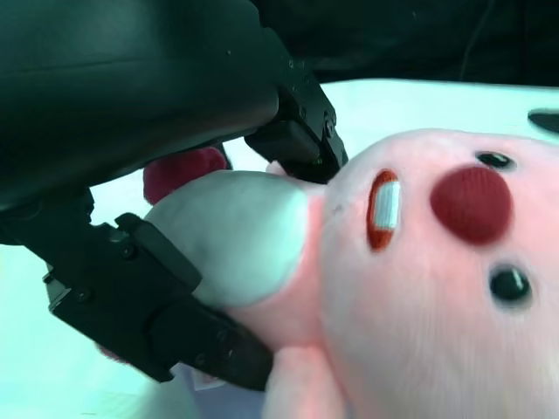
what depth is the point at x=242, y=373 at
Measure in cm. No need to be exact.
9 cm
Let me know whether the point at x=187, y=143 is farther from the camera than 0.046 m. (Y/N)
Y
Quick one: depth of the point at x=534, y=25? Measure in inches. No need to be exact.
24 in
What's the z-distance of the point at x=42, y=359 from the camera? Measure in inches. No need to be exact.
8 in
